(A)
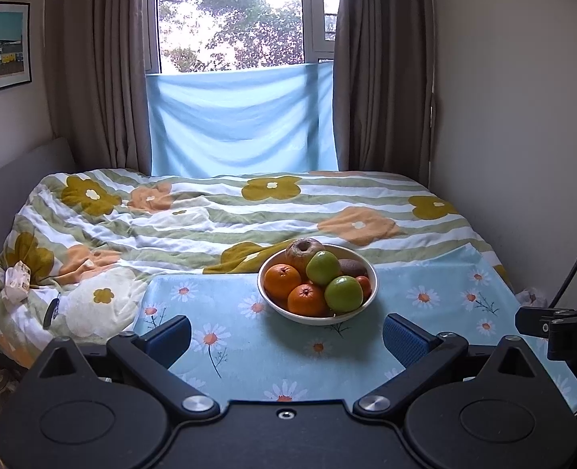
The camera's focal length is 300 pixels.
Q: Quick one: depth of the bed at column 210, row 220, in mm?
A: ~1124mm
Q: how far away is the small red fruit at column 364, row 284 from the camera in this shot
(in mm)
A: ~455mm
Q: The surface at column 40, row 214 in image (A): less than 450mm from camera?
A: no
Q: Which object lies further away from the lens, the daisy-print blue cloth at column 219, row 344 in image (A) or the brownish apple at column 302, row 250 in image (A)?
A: the brownish apple
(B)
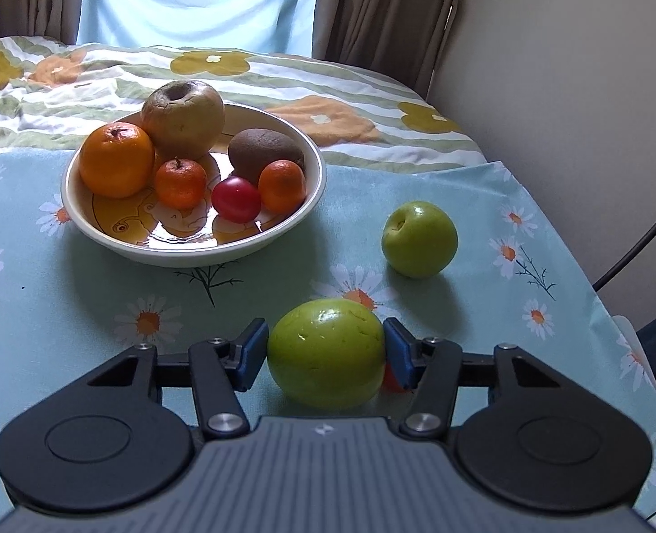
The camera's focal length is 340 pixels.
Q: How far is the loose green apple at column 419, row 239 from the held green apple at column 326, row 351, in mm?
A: ~121mm
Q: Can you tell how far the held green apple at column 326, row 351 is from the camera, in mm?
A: ~119mm
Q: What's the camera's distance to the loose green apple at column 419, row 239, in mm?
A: ~213mm
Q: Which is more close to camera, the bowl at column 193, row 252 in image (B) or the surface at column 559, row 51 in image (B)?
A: the bowl at column 193, row 252 in image (B)
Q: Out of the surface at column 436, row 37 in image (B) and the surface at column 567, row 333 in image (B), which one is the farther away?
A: the surface at column 436, row 37 in image (B)
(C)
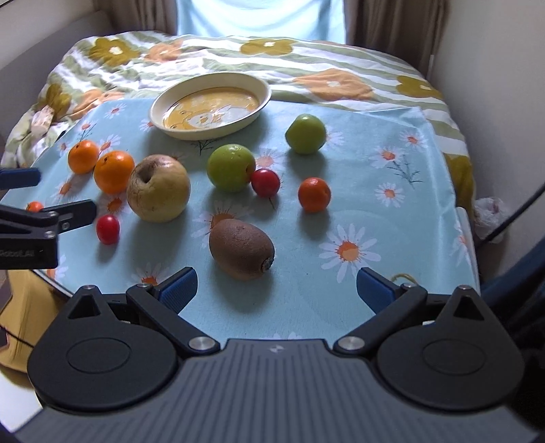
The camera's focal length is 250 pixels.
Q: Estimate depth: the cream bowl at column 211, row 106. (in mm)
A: ~394mm
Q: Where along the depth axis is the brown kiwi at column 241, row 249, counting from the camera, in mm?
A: ~210mm
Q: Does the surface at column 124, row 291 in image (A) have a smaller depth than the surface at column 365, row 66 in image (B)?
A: yes
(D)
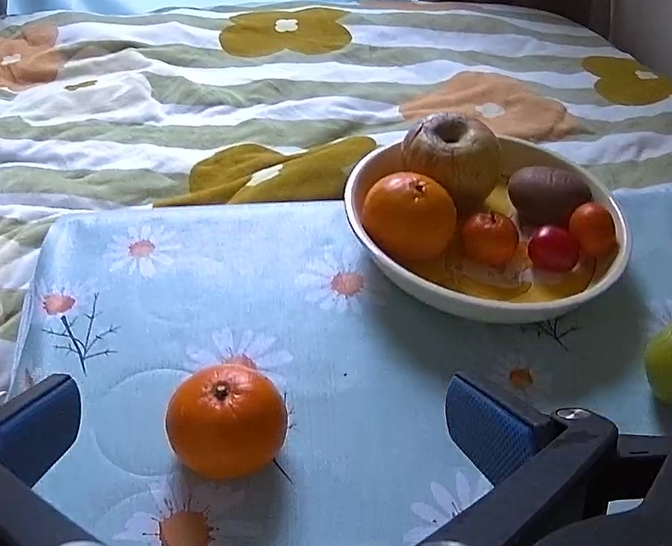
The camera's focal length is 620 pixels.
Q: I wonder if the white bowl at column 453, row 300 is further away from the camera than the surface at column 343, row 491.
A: yes
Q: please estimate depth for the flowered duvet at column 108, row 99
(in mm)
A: ~965mm
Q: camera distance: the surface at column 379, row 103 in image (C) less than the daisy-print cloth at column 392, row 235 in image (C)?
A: no
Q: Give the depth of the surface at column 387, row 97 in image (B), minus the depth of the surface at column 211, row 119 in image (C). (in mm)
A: 615mm
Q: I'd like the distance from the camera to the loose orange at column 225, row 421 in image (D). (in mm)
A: ~267mm
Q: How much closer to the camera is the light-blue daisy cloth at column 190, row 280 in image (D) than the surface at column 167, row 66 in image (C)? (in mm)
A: 582mm
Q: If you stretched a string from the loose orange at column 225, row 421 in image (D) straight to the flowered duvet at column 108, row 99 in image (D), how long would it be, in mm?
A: ~855mm
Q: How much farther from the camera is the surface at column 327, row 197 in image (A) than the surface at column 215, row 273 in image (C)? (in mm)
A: 1013mm
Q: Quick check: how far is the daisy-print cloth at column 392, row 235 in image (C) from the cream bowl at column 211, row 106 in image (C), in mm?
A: ~340mm
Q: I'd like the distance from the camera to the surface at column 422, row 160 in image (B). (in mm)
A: ~711mm
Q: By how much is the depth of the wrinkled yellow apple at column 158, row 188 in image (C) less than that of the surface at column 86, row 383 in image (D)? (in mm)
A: 100mm
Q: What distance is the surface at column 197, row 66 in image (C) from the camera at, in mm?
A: ~935mm
